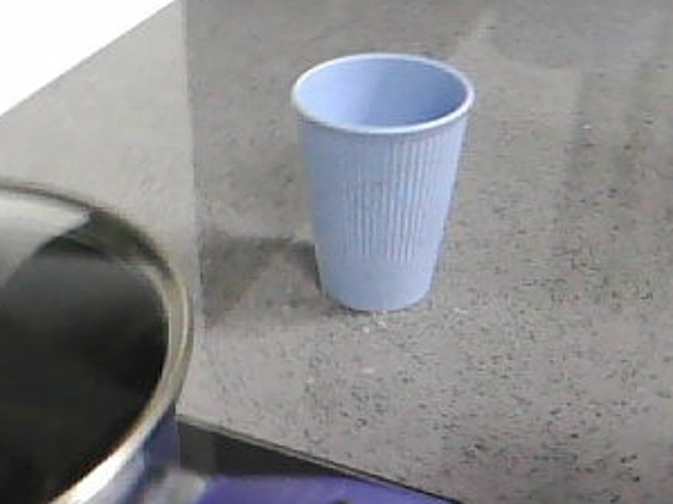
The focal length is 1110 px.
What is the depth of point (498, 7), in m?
0.892
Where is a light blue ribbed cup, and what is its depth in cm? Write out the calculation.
Pixel: (392, 212)
Edges: (383, 55), (383, 309)
Size in pixels = 309 - 55 = 254 px
Physical size ≈ 12.5 cm
Depth = focal length * physical size / size in pixels = 1110 * 12.5 / 254 = 54.6 cm
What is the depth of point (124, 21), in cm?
86.5
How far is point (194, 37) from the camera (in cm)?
84.9
